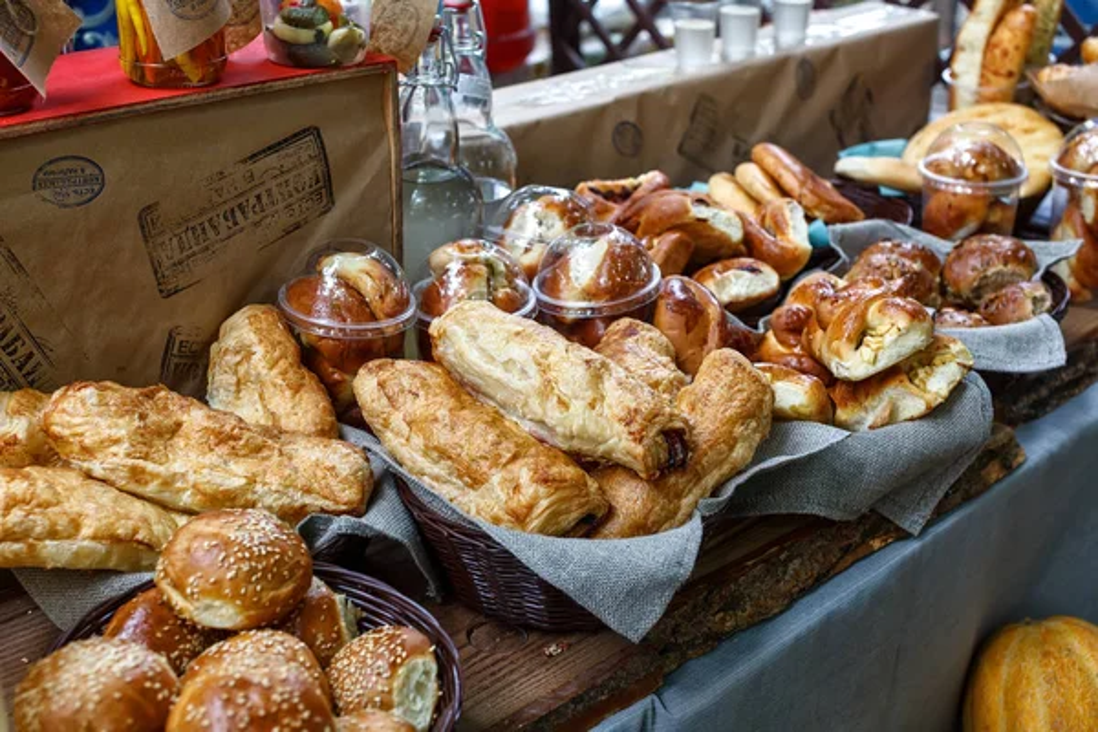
Operator: What's the camera depth reading for the grey linen cloth at (756, 491)?
Robot: 103.2 cm.
Operator: If I'm looking through this camera, how far away is the golden puff pastry at (200, 454)?
Robot: 94.2 cm.
Operator: closer one? the glass bottle at (434, 160) / the shiny glazed bun at (235, 570)
Robot: The shiny glazed bun.
